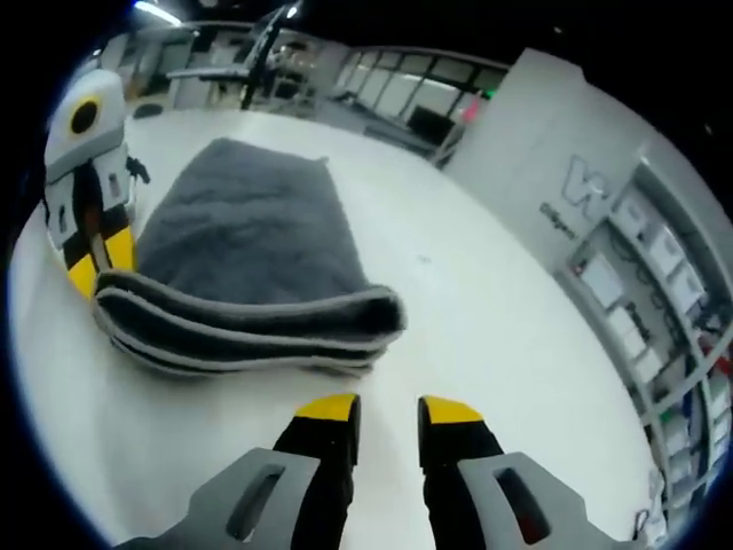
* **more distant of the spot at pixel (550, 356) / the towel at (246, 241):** the spot at pixel (550, 356)
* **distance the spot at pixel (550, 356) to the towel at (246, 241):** 40.3 centimeters
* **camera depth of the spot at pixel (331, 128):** 68.9 centimeters
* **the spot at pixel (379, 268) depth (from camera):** 24.7 centimeters
